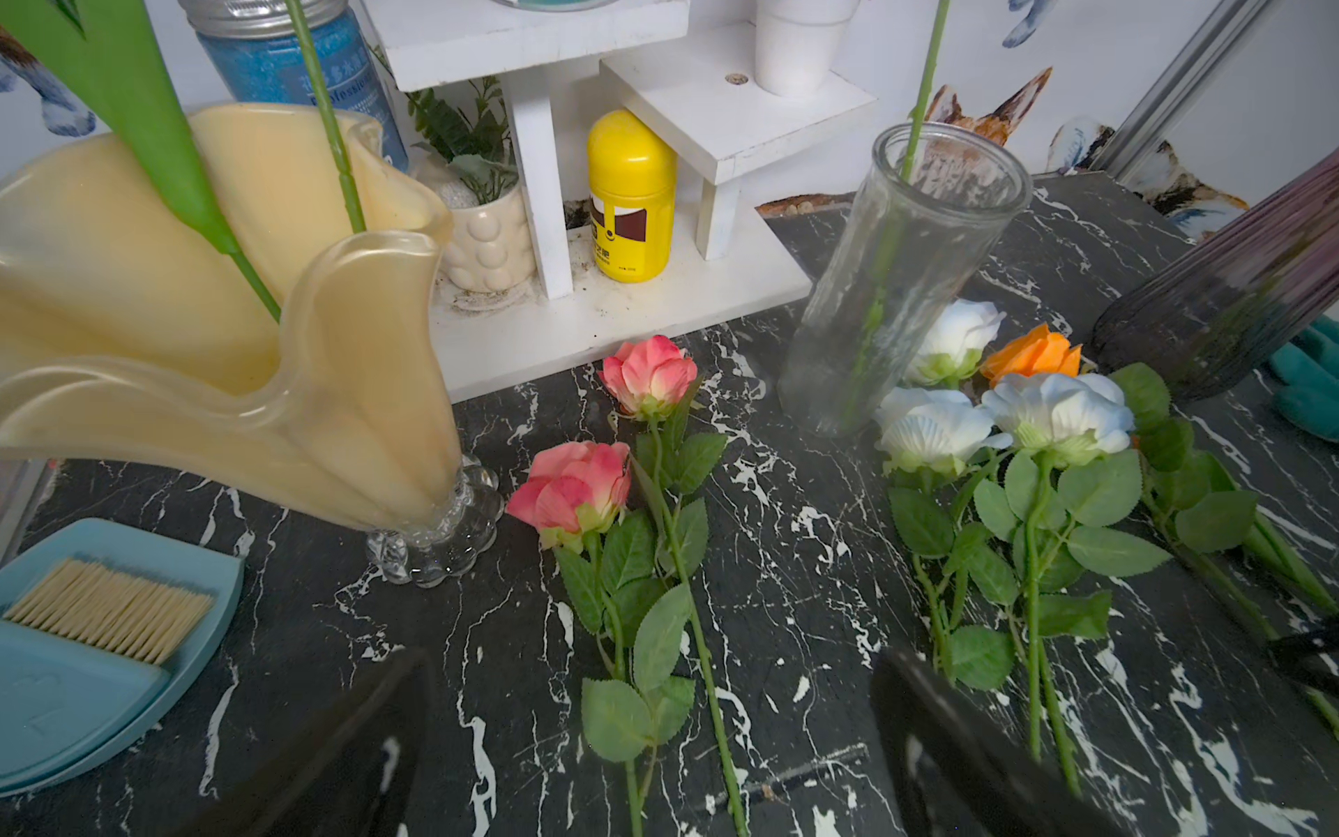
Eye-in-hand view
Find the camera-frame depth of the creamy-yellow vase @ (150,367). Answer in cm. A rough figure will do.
11 centimetres.
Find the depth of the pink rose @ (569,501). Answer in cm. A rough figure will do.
30 centimetres.
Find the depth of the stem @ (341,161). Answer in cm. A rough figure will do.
17 centimetres.
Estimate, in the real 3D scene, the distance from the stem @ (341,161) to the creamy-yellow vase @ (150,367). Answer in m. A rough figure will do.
Roughly 0.10 metres in a straight line.
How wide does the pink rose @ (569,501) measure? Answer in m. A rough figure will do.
0.06 metres wide.
